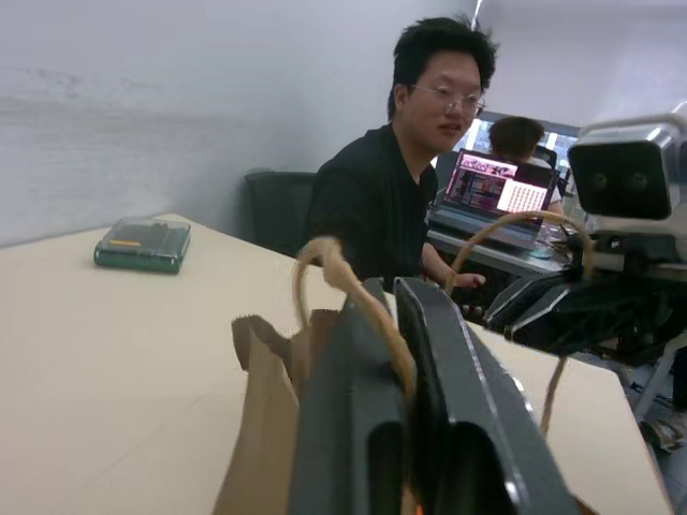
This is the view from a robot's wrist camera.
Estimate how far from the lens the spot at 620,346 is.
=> The spot at 620,346 has a depth from the camera of 20.7 cm.
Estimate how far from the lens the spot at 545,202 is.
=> The spot at 545,202 has a depth from the camera of 136.1 cm.
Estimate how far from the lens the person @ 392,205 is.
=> The person @ 392,205 has a depth from the camera of 91.3 cm.
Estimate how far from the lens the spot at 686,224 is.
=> The spot at 686,224 has a depth from the camera of 19.7 cm.
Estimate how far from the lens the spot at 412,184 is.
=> The spot at 412,184 has a depth from the camera of 94.2 cm.
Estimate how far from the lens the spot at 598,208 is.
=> The spot at 598,208 has a depth from the camera of 21.6 cm.
